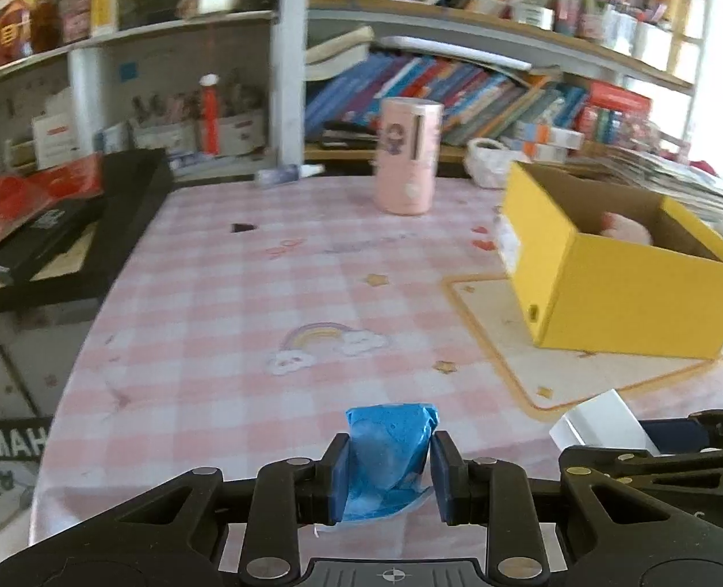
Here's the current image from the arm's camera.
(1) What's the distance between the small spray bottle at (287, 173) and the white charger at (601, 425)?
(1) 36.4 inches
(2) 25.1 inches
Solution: (2)
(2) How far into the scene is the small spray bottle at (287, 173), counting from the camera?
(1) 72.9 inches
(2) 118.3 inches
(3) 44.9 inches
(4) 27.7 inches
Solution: (4)
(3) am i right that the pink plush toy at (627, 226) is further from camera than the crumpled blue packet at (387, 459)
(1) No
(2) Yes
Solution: (2)
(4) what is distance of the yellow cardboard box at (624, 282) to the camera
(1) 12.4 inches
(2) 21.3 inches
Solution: (1)
